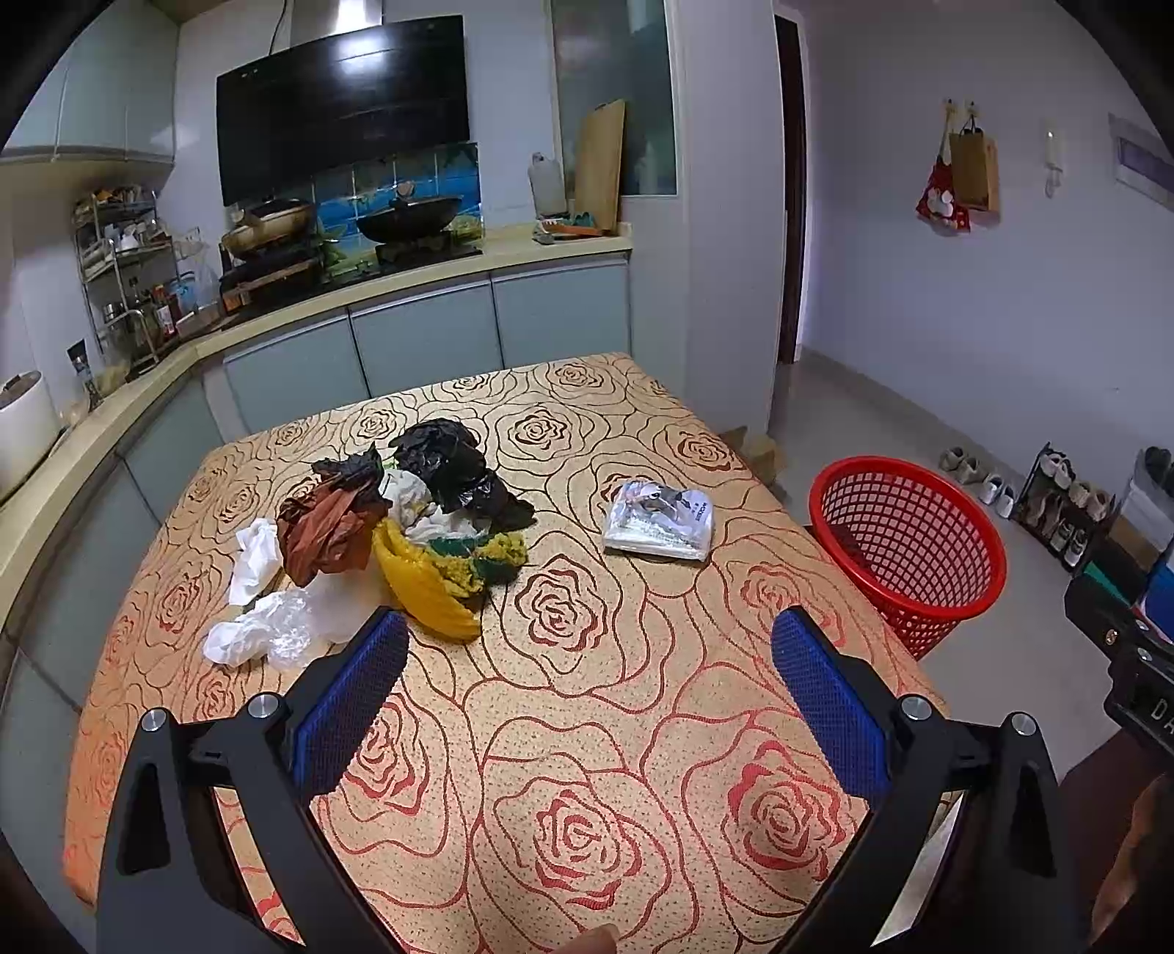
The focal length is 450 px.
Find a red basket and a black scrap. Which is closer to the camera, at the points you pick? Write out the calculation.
Red basket: at (923, 551), depth: about 38.8 cm
Black scrap: at (438, 448), depth: about 32.6 cm
Compare the depths: 32.6 < 38.8
Answer: black scrap
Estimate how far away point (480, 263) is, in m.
0.991
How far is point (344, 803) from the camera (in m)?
0.170
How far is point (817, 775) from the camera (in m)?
0.174
